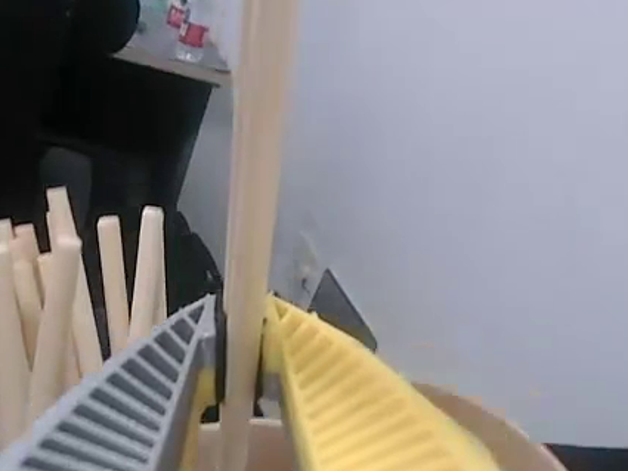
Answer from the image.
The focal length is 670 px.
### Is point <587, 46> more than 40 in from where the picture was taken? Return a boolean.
false

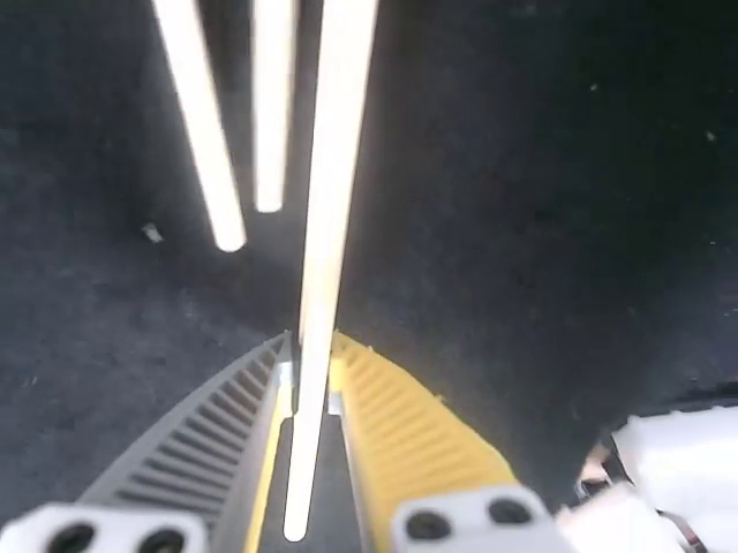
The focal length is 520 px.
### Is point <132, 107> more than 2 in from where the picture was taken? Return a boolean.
true

